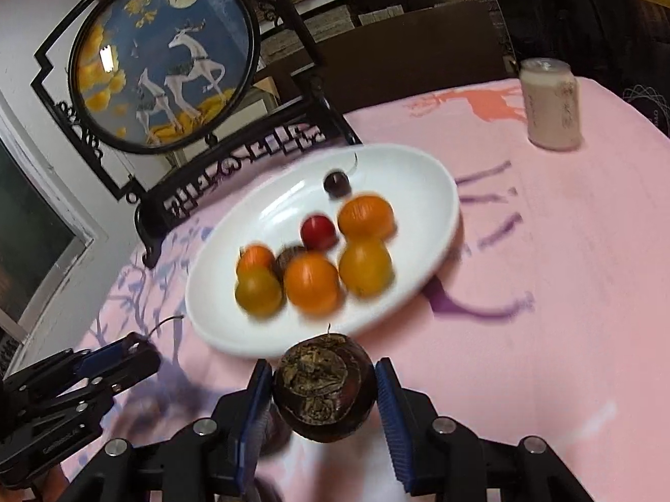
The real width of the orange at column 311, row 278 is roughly 3.5 cm.
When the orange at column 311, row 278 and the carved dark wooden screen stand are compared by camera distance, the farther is the carved dark wooden screen stand.
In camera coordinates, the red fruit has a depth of 25.3 cm.
